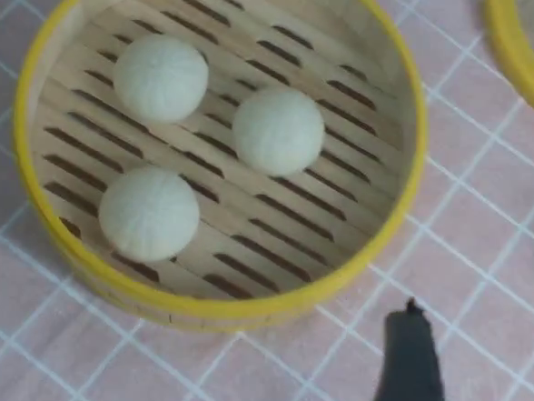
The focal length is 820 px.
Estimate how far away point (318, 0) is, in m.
0.50
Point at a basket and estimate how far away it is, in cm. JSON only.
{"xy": [284, 25], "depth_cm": 49.5}
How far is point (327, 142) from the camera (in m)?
0.48
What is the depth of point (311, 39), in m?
0.49
